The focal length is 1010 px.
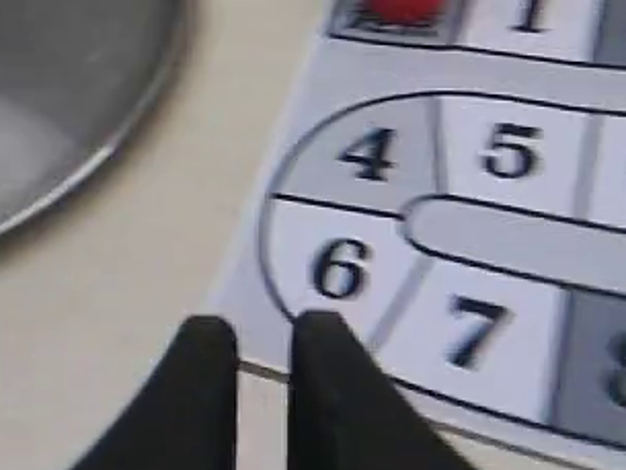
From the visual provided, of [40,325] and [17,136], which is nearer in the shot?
[40,325]

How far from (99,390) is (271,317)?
0.202 feet

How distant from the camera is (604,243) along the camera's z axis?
333 mm

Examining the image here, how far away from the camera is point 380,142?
1.210 ft

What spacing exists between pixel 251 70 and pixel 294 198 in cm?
6.7

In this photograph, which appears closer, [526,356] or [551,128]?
[526,356]

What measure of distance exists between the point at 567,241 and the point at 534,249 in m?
0.011

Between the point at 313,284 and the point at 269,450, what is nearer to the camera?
the point at 269,450

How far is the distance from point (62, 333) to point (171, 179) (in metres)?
0.070

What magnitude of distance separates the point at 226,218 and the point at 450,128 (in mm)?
87

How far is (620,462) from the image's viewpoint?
0.970 feet

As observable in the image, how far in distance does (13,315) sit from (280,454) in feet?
0.363

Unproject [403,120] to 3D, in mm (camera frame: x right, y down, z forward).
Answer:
(33, -42, 373)

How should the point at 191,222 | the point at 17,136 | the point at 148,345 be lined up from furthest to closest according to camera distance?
1. the point at 17,136
2. the point at 191,222
3. the point at 148,345

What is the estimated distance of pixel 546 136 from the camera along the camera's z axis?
359 millimetres

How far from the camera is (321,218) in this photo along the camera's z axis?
13.97 inches

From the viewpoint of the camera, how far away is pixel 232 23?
1.363ft

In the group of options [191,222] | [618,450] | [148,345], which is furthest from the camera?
[191,222]

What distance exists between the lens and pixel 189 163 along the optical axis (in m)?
0.378

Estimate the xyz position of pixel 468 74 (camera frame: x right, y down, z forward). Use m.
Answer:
(0.058, -0.060, 0.380)

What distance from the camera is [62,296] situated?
1.165 ft

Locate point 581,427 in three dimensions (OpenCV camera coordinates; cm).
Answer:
(7.6, 5.4, 30.2)

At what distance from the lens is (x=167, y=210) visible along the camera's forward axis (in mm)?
368
